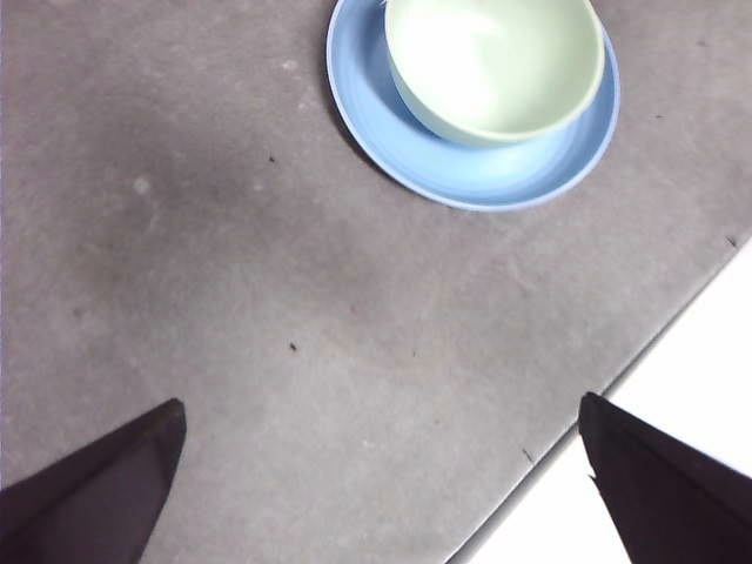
What three-part shift, in the hand's frame, reaches the bowl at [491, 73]? In cm, please. Answer: 7.6cm to the right, 7.7cm up, 31.0cm forward
What lateral correction lines the TCP up with the blue plate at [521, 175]? In cm, please. Answer: 9.3cm to the right
Measured only along the gripper's pointing direction, how far away from the fingertips is the blue plate? In cm, please. Answer: about 26.6cm
